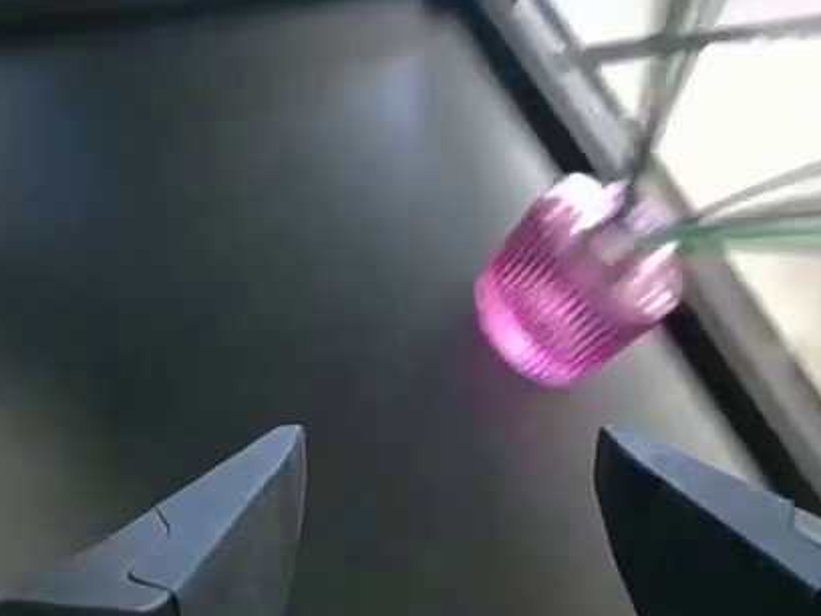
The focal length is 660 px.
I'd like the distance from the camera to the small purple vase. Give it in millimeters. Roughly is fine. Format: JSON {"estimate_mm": 243}
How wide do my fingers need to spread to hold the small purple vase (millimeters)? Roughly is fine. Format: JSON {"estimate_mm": 86}
